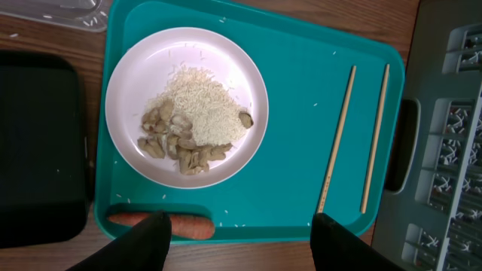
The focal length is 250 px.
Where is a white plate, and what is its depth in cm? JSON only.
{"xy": [193, 47], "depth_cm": 28.5}
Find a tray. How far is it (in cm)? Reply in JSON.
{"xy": [260, 205], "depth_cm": 34.8}
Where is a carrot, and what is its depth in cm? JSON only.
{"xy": [193, 226], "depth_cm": 30.3}
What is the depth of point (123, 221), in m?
0.285
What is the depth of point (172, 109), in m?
0.279
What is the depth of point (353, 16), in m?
0.351
